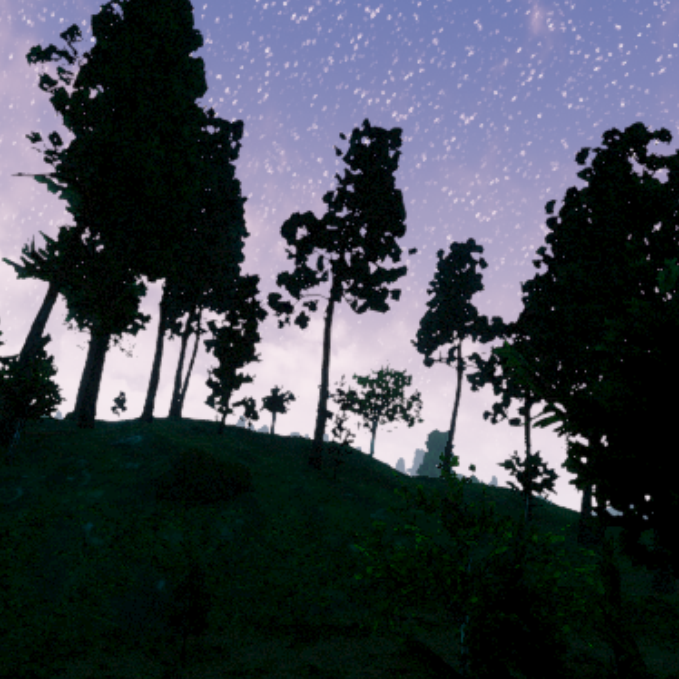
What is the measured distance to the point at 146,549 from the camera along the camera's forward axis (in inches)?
1230

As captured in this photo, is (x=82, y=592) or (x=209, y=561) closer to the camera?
(x=82, y=592)

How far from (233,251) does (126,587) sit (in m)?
42.5

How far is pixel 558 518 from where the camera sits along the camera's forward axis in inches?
2235

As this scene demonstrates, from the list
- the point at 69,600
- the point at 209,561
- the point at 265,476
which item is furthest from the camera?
the point at 265,476

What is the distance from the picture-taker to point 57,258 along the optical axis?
2143 inches

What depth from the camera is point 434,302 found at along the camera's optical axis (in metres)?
74.1

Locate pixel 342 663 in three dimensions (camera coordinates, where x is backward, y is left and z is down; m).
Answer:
(-22.72, -0.10, 12.58)

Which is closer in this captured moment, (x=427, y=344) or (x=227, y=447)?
(x=227, y=447)

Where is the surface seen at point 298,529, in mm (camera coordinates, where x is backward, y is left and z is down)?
(-36680, 2574, 11934)

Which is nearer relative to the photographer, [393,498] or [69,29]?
[393,498]

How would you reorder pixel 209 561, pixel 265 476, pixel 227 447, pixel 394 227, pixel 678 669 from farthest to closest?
1. pixel 394 227
2. pixel 227 447
3. pixel 265 476
4. pixel 209 561
5. pixel 678 669

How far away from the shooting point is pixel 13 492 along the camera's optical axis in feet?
116

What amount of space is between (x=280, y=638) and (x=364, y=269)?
126 feet

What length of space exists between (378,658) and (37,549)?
19.1 m

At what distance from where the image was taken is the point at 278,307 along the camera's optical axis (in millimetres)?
55399

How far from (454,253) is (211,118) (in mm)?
34194

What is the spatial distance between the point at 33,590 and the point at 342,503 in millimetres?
21104

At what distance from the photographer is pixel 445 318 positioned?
74610mm

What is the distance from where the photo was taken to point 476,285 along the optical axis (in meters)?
74.3

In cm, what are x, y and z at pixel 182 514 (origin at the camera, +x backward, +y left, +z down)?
(-3549, 964, 1074)

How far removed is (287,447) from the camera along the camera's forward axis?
5737 cm

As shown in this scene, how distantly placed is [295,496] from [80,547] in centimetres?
1522
